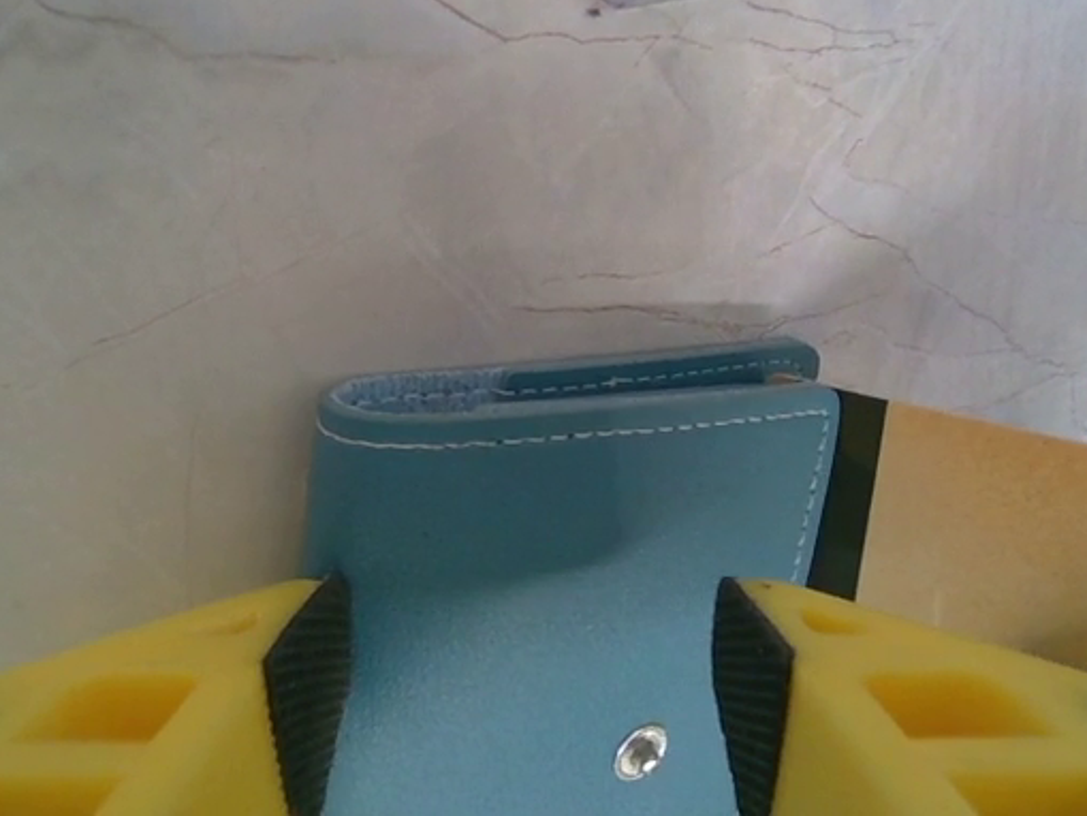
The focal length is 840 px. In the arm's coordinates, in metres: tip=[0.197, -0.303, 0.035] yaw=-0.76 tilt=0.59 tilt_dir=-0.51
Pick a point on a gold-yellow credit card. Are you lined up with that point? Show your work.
Gold-yellow credit card: at (1015, 528)
Going straight down, the gripper lands at: (503, 598)
Offset right in the image: about 0.062 m
Offset up in the image: about 0.001 m
Image right, in the arm's axes = (cos(yaw), sin(yaw)) = (cos(-0.76), sin(-0.76)) = (0.725, -0.689)
Image up, in the arm's axes = (-sin(yaw), cos(yaw)) = (0.689, 0.725)
Move = offset right * image right + offset up * image up = 0.062 * (0.725, -0.689) + 0.001 * (0.689, 0.725) = (0.046, -0.042) m
Target = tip + move = (0.197, -0.303) + (0.046, -0.042) = (0.243, -0.345) m
Length of the move = sqrt(0.046^2 + (-0.042)^2) = 0.062 m
Lined up (within 0.02 m)? 0.062 >= 0.02, so no
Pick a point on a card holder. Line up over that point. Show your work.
Card holder: at (577, 496)
Going straight down, the gripper lands at: (503, 598)
Offset right in the image: about 0.009 m
Offset up in the image: about 0.011 m
Image right, in the arm's axes = (cos(yaw), sin(yaw)) = (cos(-0.76), sin(-0.76)) = (0.725, -0.689)
Image up, in the arm's axes = (-sin(yaw), cos(yaw)) = (0.689, 0.725)
Move = offset right * image right + offset up * image up = 0.009 * (0.725, -0.689) + 0.011 * (0.689, 0.725) = (0.014, 0.002) m
Target = tip + move = (0.197, -0.303) + (0.014, 0.002) = (0.211, -0.301) m
Length of the move = sqrt(0.014^2 + 0.002^2) = 0.014 m
Lined up before the move (within 0.02 m)? 0.014 < 0.02, so yes
